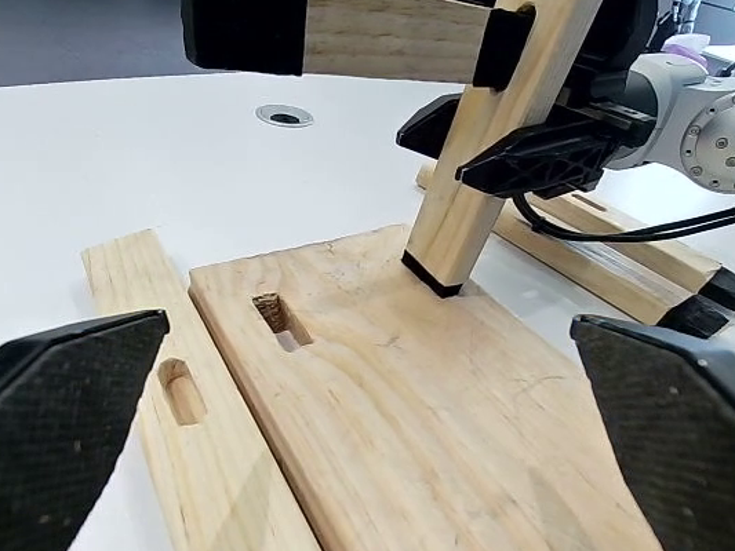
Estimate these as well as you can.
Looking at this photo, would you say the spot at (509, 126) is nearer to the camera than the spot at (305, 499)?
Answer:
nope
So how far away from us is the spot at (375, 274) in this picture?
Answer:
0.227 m
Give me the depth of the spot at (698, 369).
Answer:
0.058 m
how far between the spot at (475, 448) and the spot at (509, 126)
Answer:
0.134 m
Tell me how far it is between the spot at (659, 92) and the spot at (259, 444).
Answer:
0.278 m
